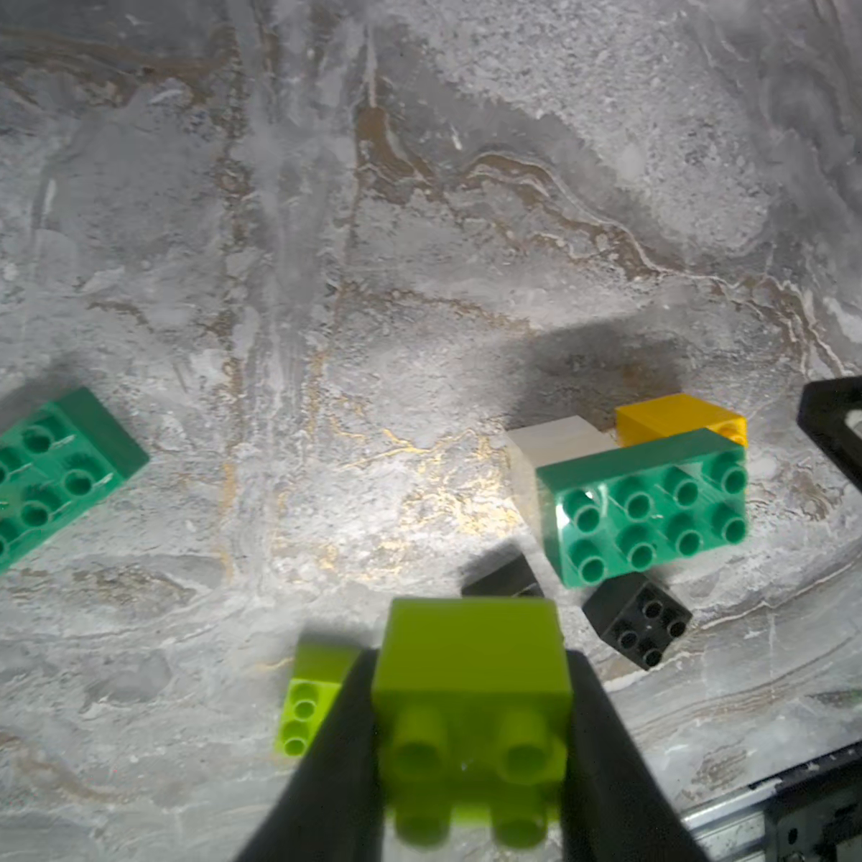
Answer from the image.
Determine the physical width of the lime brick at pixel (473, 680). ~29 mm
How far is the yellow brick at pixel (664, 417) from the lime brick at pixel (473, 680)? ~137 mm
distance from camera to the lime brick at pixel (473, 680)? ~74 mm
Quick one: depth of the yellow brick at pixel (664, 417)? ~184 mm
